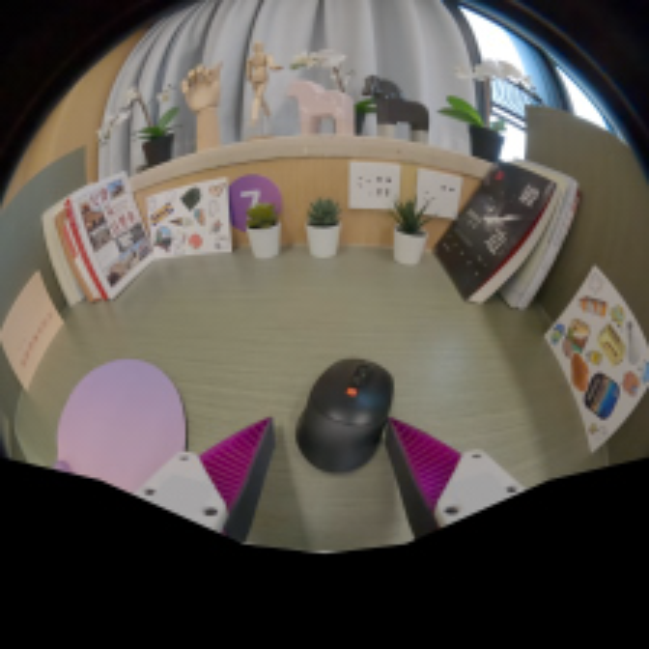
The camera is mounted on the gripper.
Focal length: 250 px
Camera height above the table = 7.9 inches
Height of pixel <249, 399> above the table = 0.0 inches
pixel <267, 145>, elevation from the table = 7.9 inches
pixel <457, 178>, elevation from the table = 6.3 inches
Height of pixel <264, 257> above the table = 0.0 inches
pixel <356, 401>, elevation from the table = 2.7 inches
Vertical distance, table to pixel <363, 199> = 3.8 inches
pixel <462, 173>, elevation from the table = 6.8 inches
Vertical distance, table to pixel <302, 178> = 5.2 inches
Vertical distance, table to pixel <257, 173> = 5.8 inches
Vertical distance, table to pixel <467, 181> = 6.3 inches
